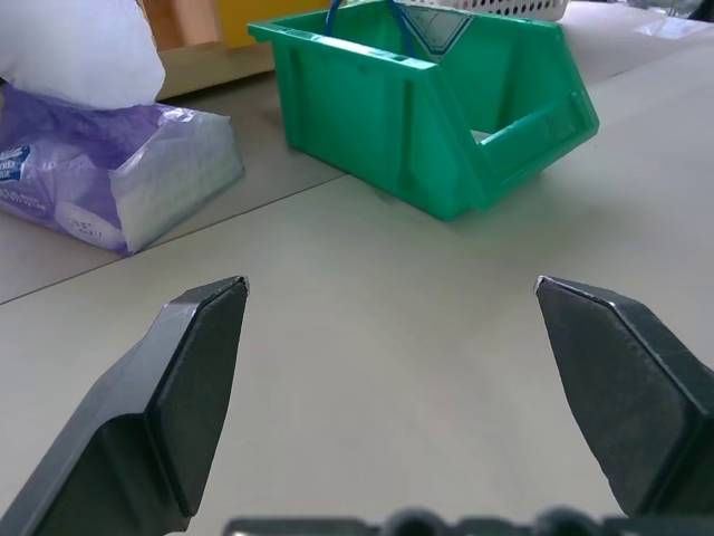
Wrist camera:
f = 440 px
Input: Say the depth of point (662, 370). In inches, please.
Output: About 2.5 in
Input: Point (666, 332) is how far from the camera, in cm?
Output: About 7.0 cm
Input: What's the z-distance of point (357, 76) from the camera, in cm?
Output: About 22.1 cm
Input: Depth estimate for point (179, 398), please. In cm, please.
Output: About 6.5 cm
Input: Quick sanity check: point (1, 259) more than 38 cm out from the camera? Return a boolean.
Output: False
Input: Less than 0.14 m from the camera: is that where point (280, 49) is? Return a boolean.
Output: False
